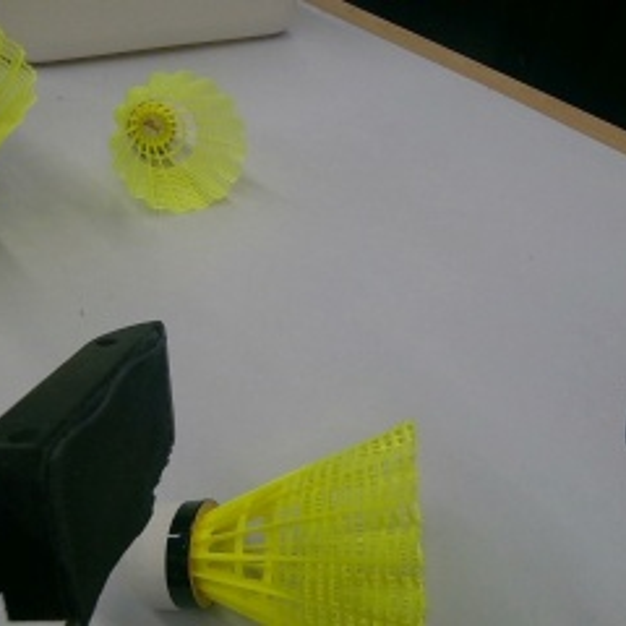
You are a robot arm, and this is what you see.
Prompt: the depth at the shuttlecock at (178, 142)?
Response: 280 mm.

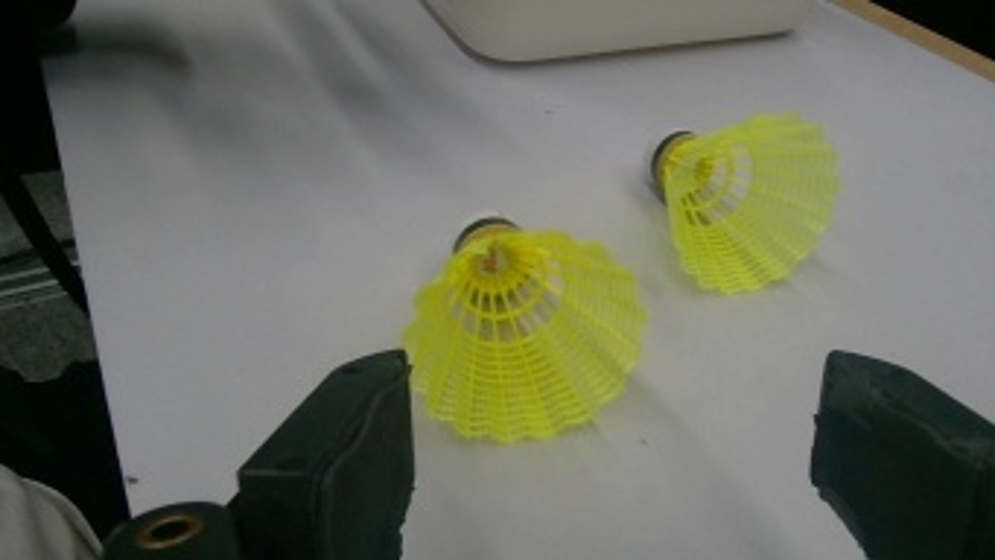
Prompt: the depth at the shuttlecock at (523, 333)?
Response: 200 mm.

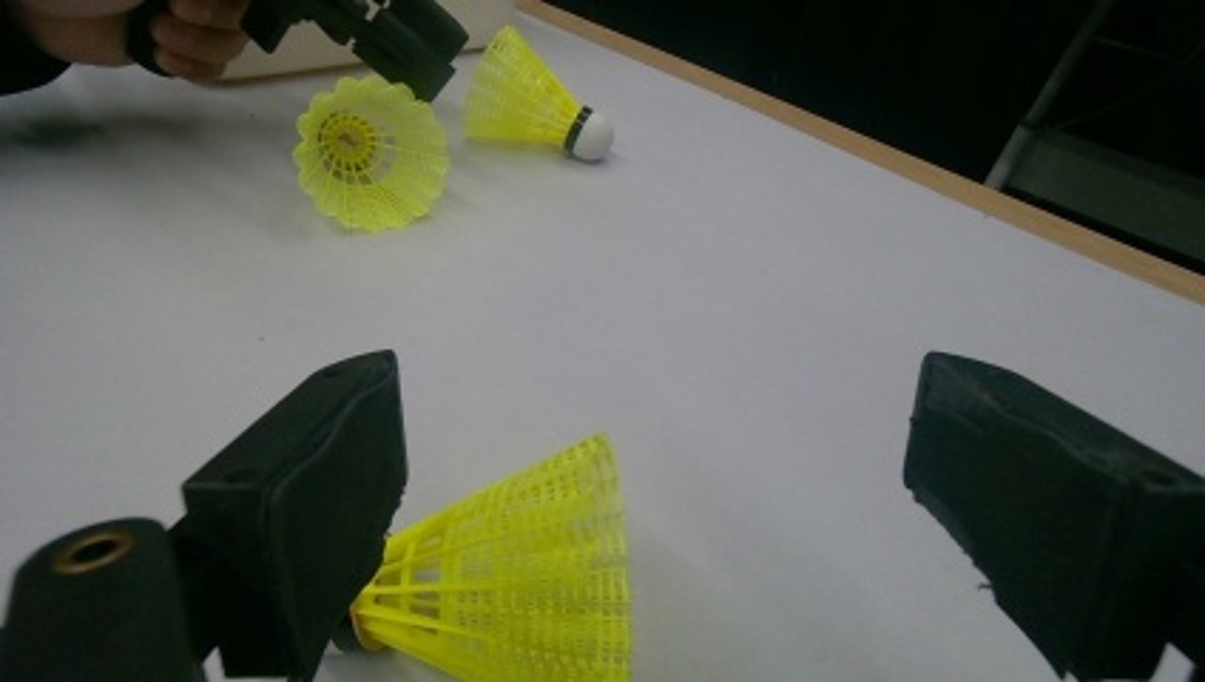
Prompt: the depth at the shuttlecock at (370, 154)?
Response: 277 mm.

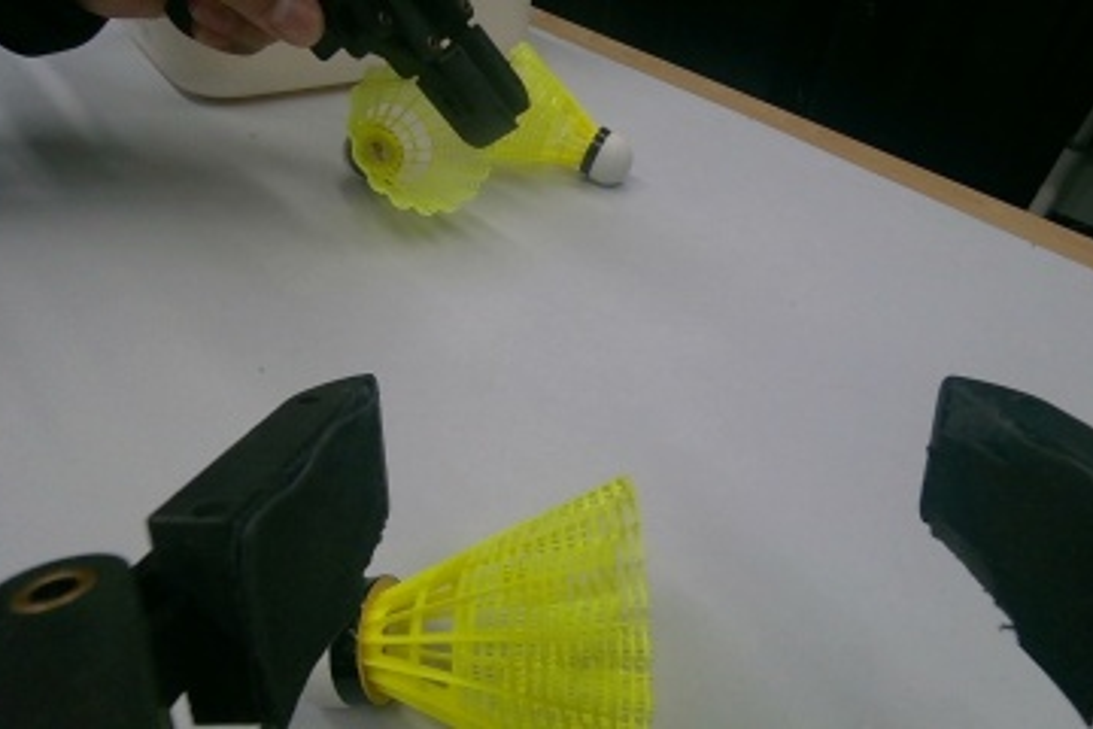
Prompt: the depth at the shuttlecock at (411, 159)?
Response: 278 mm.

